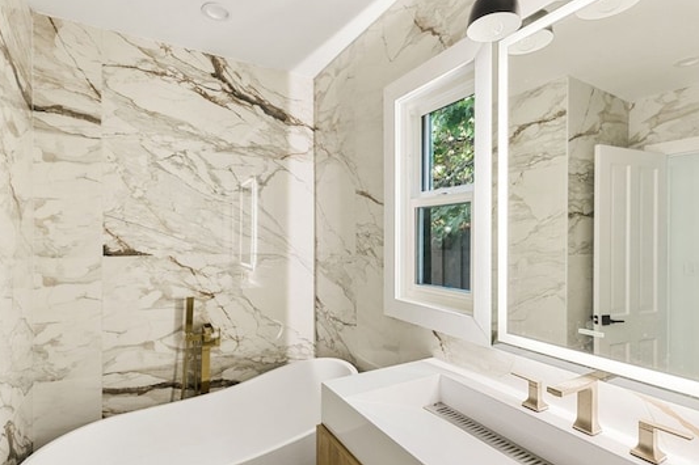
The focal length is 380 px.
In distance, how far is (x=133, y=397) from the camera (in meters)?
2.09

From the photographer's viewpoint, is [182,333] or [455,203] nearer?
[455,203]

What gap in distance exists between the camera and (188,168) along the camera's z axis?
226cm

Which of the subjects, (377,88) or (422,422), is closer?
(422,422)

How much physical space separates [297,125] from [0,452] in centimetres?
217

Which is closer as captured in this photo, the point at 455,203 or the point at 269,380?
the point at 455,203

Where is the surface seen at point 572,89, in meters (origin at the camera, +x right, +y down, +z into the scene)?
(0.61, -0.39, 1.07)

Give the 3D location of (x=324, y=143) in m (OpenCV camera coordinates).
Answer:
(-0.16, -0.57, 2.47)

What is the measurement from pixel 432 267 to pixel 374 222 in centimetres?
42

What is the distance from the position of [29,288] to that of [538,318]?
7.24ft

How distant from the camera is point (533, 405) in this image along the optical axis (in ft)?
3.32

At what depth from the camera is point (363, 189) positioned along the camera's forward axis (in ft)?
6.62

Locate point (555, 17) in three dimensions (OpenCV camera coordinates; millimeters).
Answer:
(587, -613, 1115)

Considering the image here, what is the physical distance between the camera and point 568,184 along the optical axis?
1.07 m

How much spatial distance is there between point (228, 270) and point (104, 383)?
0.87 meters

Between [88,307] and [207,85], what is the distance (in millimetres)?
1424

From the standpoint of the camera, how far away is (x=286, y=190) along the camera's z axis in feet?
8.29

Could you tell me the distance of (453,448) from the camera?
0.97 m

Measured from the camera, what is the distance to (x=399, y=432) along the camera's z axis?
97 centimetres

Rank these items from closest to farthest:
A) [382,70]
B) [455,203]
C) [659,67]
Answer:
[659,67] < [455,203] < [382,70]

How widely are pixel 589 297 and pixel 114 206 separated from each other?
221 centimetres

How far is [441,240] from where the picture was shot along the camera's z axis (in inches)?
62.4

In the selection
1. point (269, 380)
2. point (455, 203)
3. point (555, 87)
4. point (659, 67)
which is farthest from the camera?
point (269, 380)
